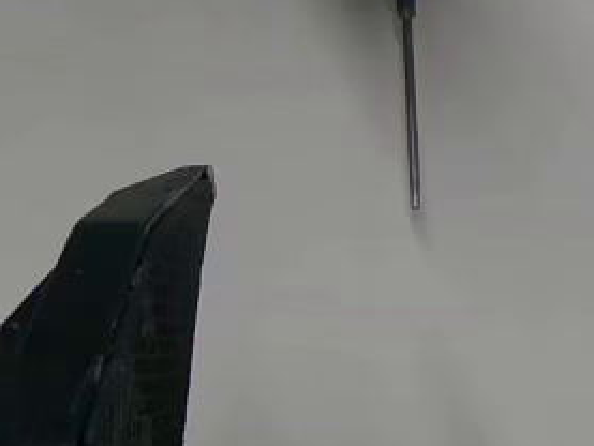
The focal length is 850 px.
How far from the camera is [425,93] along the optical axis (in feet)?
0.928

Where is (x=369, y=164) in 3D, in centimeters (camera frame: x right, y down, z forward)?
(2.4, -1.9, 26.8)

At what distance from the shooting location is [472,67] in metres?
0.292

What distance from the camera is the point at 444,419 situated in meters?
0.231

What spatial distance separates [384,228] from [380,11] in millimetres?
85

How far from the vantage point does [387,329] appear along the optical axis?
0.243 m

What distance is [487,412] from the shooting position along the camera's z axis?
0.234 meters

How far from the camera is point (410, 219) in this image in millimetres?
261

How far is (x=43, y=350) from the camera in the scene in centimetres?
6.6

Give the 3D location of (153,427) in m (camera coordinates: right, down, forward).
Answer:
(-0.012, 0.017, 0.076)

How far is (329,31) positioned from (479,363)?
4.85 inches

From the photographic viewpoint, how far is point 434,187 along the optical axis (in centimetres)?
26.8

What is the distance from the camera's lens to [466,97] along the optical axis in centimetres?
28.6

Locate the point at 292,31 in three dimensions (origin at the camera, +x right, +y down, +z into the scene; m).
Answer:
(-0.001, -0.067, 0.285)
